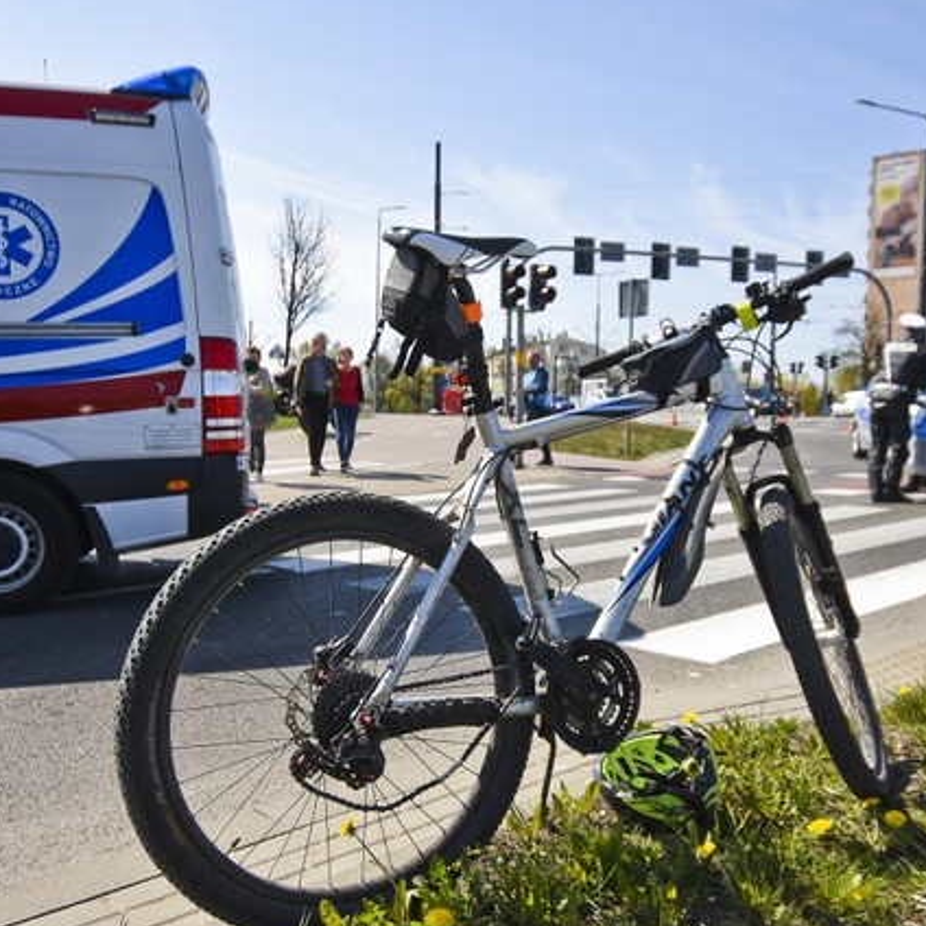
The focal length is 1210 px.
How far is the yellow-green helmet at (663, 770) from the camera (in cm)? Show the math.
Endpoints: (595, 776), (718, 776)
Actual size: about 30.0 cm
Size in pixels = 718 - 595 = 123 px
Distance from the camera = focal length * actual size / size in pixels = 1210 * 30.0 / 123 = 295.1 cm
